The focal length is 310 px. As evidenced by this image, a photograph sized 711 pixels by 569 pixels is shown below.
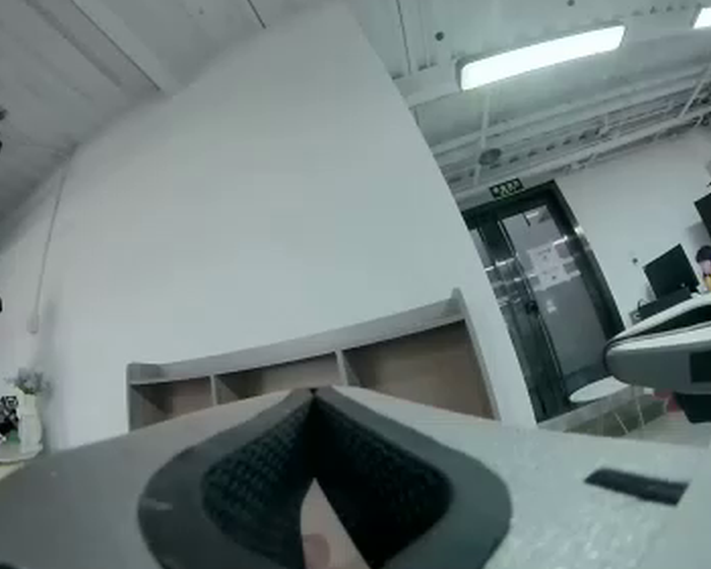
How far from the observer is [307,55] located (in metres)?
1.091

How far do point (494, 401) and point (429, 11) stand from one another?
79.41 inches

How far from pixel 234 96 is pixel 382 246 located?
1.000m

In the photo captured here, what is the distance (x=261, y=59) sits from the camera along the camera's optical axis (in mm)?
1169

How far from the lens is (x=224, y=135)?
1.077 m

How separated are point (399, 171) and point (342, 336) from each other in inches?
19.18

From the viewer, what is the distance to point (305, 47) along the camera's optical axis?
111.2 cm

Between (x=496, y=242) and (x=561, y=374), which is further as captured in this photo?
(x=496, y=242)

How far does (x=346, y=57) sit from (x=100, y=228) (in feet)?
4.511

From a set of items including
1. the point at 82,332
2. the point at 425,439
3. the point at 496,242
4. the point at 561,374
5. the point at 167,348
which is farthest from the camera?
the point at 496,242

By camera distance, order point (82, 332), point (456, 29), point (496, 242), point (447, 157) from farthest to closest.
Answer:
1. point (496, 242)
2. point (447, 157)
3. point (456, 29)
4. point (82, 332)

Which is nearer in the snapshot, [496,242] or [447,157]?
[447,157]

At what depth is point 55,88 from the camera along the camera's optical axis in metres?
1.061

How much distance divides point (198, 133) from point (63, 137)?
1359 mm

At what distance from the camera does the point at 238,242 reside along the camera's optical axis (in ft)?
3.012

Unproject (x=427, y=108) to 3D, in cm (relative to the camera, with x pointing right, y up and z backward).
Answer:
(58.2, 130.4, -209.3)

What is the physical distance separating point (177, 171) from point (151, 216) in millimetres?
223

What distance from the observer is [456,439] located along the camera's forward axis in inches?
3.08

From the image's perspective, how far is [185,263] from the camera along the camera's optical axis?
0.953 meters

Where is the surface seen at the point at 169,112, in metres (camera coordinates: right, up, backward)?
(-0.945, 0.877, -1.241)

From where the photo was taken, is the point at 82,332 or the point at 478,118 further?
the point at 478,118

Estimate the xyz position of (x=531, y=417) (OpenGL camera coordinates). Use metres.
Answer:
(0.386, -0.295, -0.631)

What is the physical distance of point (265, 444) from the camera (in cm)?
8.2
